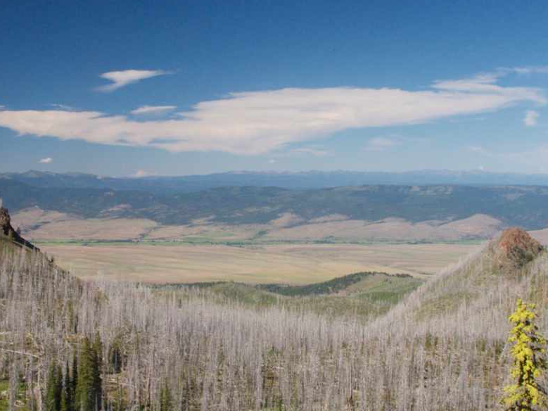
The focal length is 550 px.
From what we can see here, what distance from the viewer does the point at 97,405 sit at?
70065mm

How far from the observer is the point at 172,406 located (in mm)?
75561

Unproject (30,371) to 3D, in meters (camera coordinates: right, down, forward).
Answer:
(-33.26, 22.54, 74.41)

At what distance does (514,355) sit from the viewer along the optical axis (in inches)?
1681

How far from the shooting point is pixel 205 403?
74437mm

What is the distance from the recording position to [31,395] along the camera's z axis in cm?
6905

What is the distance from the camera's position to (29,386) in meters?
70.3

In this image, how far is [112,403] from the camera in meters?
73.5

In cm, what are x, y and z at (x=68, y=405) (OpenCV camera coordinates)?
(-2526, 2450, 6725)

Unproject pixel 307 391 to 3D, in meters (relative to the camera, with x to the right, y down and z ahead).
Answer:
(4.70, 26.97, 80.81)

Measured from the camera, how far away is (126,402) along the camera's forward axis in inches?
3003

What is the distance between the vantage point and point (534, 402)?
42313mm
